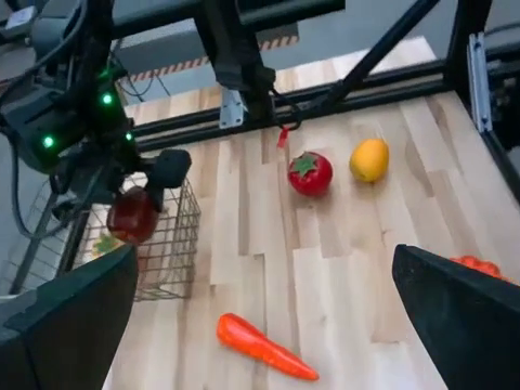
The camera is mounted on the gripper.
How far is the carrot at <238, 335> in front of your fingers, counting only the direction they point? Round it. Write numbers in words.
eleven inches
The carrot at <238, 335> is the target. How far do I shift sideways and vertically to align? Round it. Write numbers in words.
zero inches left, then ten inches down
